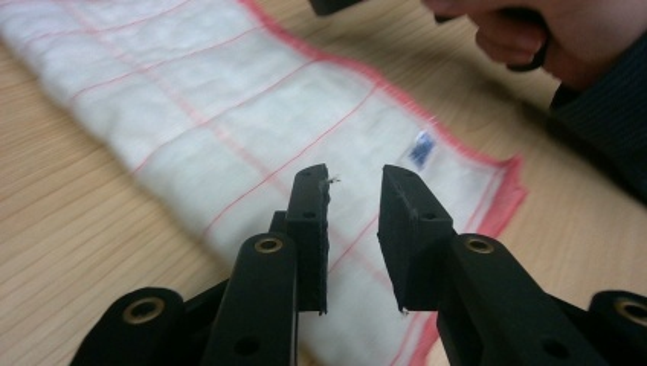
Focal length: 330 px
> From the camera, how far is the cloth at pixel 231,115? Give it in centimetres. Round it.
16 centimetres
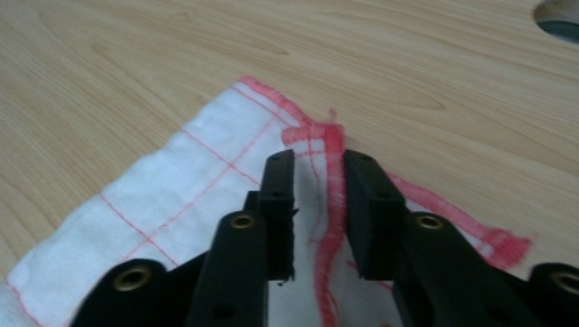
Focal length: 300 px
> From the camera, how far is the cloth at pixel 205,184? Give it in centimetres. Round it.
13 centimetres
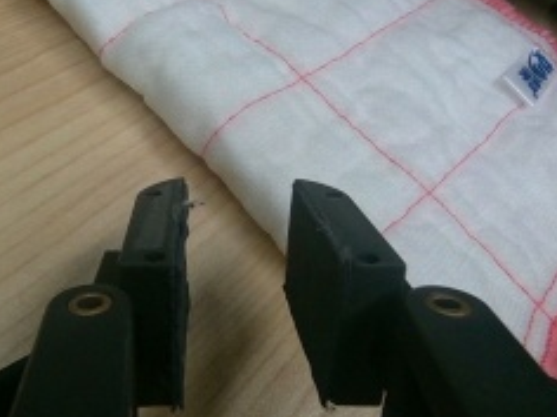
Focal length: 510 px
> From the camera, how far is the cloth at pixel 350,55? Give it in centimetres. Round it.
18 centimetres
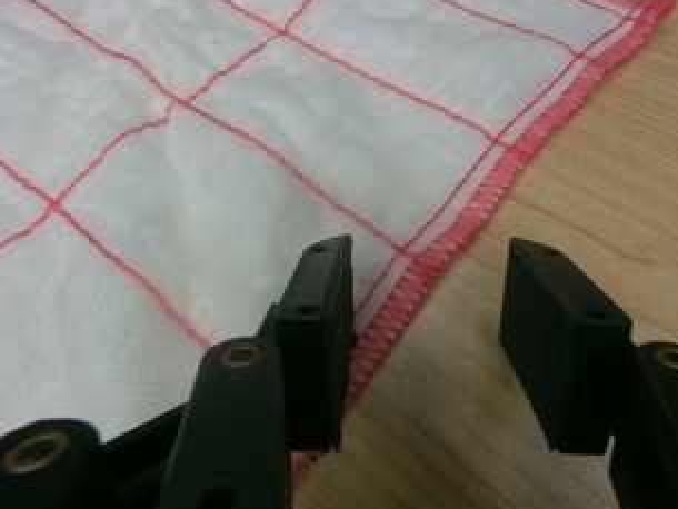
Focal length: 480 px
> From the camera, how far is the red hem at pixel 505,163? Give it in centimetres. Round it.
13 centimetres
